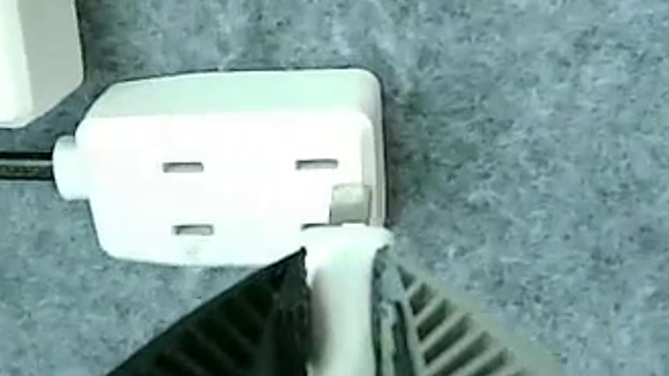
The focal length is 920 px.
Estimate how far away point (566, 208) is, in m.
0.174
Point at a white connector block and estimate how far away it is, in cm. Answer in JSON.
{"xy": [212, 171], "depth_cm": 15.0}
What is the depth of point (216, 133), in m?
0.147
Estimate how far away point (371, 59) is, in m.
0.163
